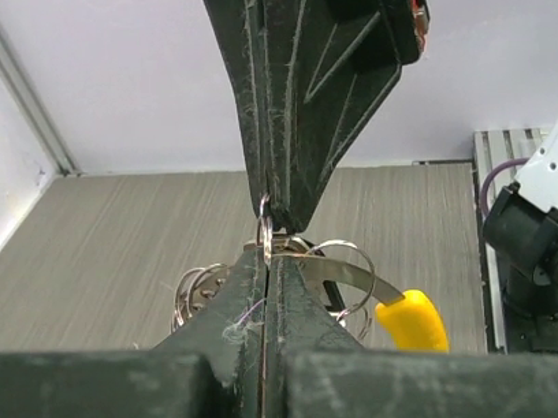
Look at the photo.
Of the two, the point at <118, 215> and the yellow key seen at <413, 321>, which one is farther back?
the point at <118, 215>
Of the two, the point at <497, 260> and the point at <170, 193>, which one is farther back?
the point at <170, 193>
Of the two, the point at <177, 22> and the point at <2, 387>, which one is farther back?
the point at <177, 22>
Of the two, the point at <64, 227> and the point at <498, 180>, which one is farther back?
the point at <64, 227>
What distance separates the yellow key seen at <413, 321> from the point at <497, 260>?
50.5 centimetres
